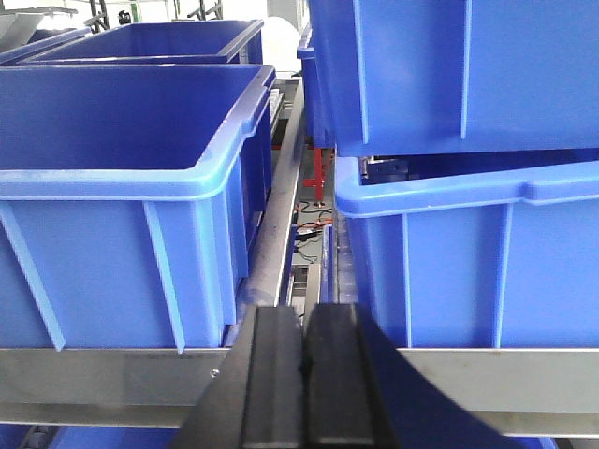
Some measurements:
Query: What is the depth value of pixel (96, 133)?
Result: It's about 62.2 centimetres away.
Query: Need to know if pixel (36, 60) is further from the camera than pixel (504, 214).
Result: yes
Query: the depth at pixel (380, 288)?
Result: Estimated at 33.5 centimetres.
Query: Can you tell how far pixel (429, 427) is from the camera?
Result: Looks like 6.8 centimetres.
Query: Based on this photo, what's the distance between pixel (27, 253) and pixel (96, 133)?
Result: roughly 34.0 centimetres
